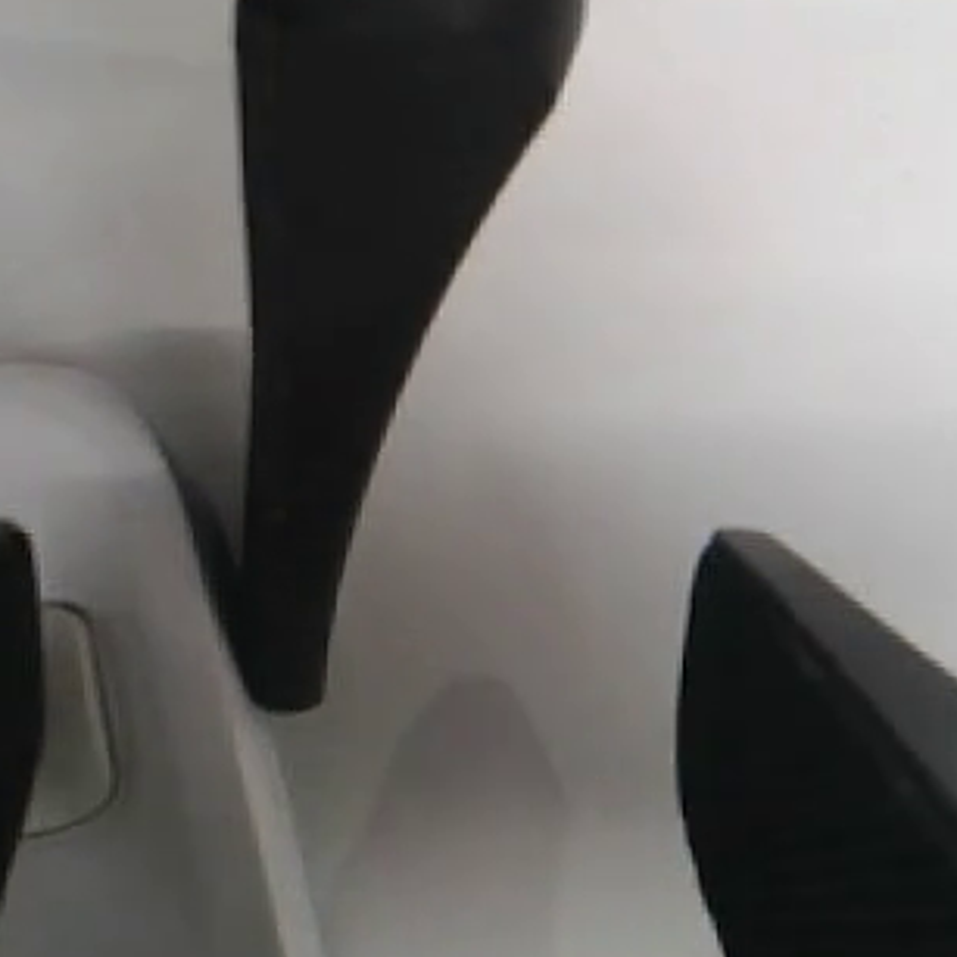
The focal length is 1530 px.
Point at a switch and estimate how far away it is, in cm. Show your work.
Pixel: (76, 712)
Endpoints: (68, 827), (86, 613)
Apparent size = √((86 - 68)² + (827 - 613)²) = 215 px
Real size ≈ 1.7 cm
Distance = focal length × real size / apparent size = 1530 × 1.7 / 215 = 12.1 cm
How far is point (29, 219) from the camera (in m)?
0.17
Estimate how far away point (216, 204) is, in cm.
16.7
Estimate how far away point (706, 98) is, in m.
0.17
